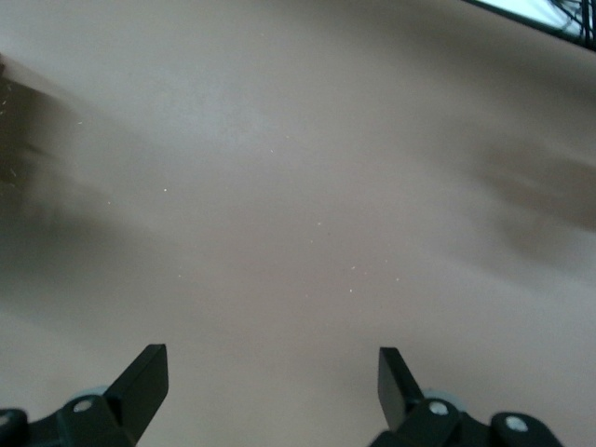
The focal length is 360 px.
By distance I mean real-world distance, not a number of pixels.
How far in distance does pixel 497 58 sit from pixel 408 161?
0.208m

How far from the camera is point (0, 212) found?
62.7cm

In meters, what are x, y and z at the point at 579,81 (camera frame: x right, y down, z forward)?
(0.426, -0.219, 0.545)

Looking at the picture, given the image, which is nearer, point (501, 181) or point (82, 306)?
point (501, 181)

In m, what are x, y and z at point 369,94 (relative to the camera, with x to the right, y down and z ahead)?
(0.109, -0.207, 0.571)

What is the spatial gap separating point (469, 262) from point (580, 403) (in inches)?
11.28

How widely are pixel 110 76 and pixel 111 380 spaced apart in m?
0.525

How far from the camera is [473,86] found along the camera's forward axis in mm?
558

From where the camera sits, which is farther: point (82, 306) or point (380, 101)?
point (82, 306)

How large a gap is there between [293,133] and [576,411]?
63.5 cm

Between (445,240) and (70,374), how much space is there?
2.259 feet

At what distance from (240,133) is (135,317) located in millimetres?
363

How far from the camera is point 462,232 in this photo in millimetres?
571

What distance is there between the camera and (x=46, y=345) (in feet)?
2.085

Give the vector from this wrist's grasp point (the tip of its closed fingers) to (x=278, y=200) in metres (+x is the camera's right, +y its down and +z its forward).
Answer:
(-0.024, -0.099, 0.427)

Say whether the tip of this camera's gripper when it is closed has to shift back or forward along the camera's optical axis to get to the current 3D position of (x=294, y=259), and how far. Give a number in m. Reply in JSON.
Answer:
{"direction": "forward", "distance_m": 0.430}

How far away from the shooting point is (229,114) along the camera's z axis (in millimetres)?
590

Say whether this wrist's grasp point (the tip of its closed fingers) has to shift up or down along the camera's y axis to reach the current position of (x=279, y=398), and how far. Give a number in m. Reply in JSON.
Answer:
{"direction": "down", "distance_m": 0.234}

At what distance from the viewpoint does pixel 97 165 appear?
61.1cm

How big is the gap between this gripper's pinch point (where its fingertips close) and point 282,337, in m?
0.457

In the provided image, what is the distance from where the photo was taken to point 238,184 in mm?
594

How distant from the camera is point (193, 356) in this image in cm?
61.6

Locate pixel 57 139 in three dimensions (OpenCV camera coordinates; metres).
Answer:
(-0.418, -0.147, 0.613)

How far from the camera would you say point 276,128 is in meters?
0.585
